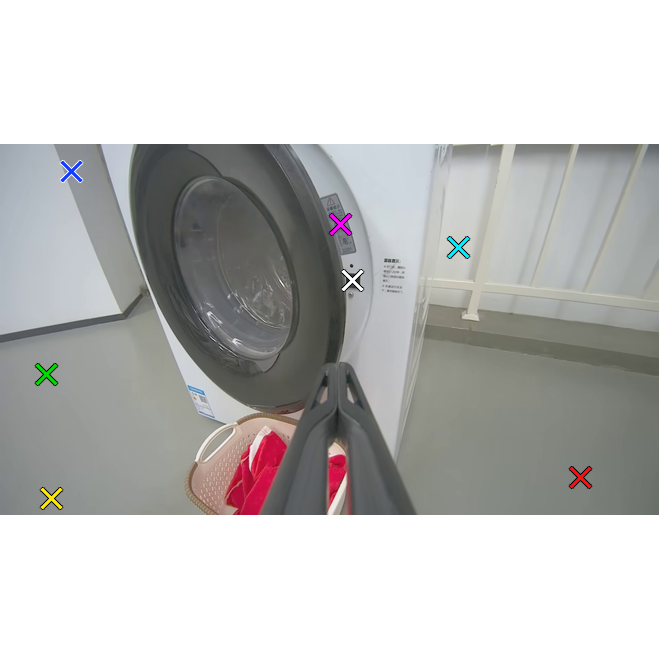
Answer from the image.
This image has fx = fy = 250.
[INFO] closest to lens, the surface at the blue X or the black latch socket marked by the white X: the black latch socket marked by the white X
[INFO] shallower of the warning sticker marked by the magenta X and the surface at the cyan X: the warning sticker marked by the magenta X
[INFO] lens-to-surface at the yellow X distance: 61.0cm
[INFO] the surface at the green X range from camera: 114.5cm
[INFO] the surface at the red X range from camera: 59.7cm
